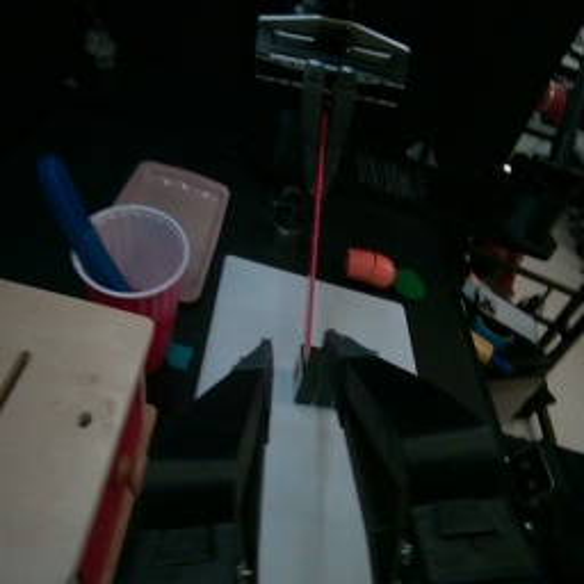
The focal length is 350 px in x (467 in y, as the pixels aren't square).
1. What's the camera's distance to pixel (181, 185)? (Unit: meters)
It's about 0.579 meters away.
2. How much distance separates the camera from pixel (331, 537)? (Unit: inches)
Its depth is about 13.1 inches.
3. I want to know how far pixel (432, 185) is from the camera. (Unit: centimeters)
It's about 75.9 centimeters away.
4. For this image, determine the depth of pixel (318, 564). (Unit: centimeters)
The camera is 31.6 centimeters from pixel (318, 564).
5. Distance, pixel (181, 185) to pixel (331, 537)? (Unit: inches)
17.8 inches or so.
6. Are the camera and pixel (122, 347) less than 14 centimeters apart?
nope
